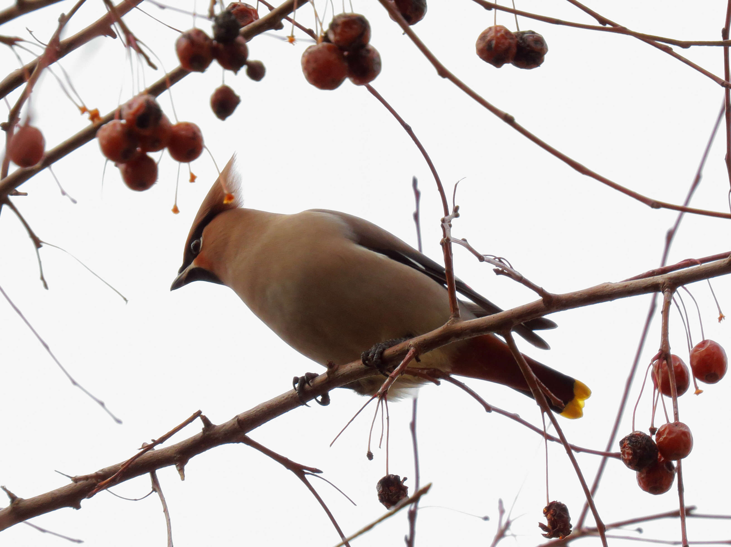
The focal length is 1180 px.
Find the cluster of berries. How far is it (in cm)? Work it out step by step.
Pixel: (675, 431)
Opposite edges: (639, 487), (708, 339)
Apparent size = sqrt((708 - 639)^2 + (487 - 339)^2) = 163 px
Actual size ≈ 6.5 cm
Distance from the camera = focal length * actual size / apparent size = 1180 * 6.5 / 163 = 47.1 cm
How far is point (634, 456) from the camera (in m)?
0.47
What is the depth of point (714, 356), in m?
0.48
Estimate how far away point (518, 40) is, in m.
0.50
